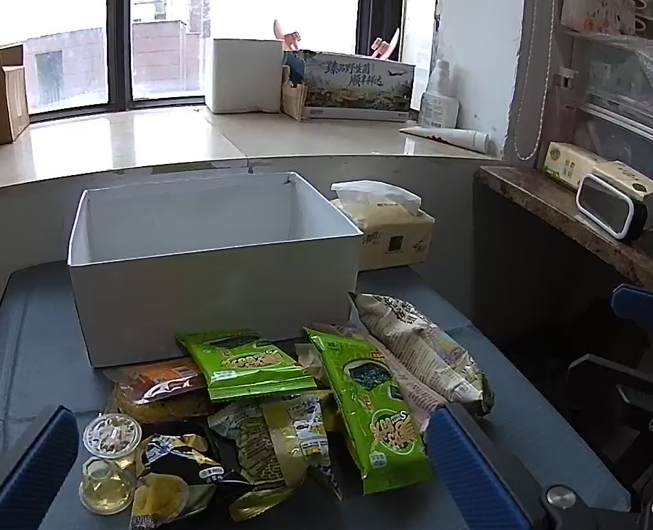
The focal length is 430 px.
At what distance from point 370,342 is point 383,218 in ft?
0.73

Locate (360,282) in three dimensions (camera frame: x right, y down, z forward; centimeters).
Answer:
(4.6, 2.4, 58.0)

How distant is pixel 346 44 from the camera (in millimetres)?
1162

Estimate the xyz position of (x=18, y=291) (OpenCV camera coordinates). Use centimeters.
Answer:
(-40.8, 3.3, 45.6)

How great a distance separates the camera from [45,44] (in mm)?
787

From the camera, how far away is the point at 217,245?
581 millimetres

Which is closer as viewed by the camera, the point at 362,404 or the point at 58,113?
the point at 362,404

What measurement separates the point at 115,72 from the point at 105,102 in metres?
0.09

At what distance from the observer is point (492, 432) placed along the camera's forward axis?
36.9 cm

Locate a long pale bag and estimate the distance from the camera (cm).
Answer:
[416,342], 40.1 cm

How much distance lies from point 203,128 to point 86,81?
44.3 centimetres

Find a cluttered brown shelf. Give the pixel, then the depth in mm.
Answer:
[589,228], 590 mm

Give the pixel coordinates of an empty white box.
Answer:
[209,269]

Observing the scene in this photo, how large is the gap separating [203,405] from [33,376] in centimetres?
19.1

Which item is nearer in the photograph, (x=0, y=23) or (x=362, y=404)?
(x=362, y=404)

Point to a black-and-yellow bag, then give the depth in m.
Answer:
[175,473], 0.237 m

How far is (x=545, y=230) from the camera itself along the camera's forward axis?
1.01m

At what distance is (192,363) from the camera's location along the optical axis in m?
0.34

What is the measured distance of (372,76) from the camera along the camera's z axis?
94.1cm

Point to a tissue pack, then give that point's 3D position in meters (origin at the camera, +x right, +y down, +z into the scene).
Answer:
(385,231), at (0.082, -0.045, 0.581)

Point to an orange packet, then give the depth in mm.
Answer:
(158, 384), 298 mm

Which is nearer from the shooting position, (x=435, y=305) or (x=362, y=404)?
(x=362, y=404)

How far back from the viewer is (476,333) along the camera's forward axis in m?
0.51
